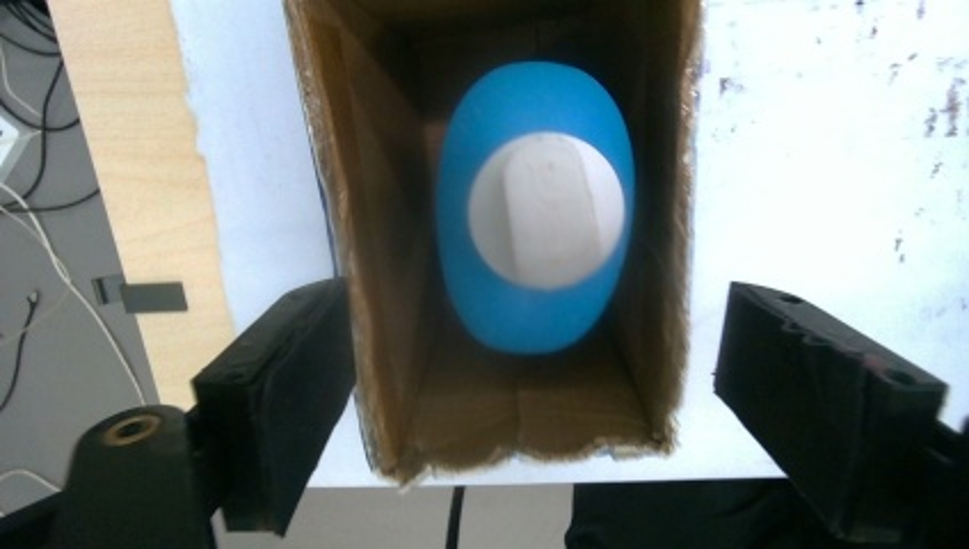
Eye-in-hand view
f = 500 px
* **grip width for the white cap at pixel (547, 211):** 0.031 metres
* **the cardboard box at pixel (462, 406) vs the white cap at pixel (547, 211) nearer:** the white cap
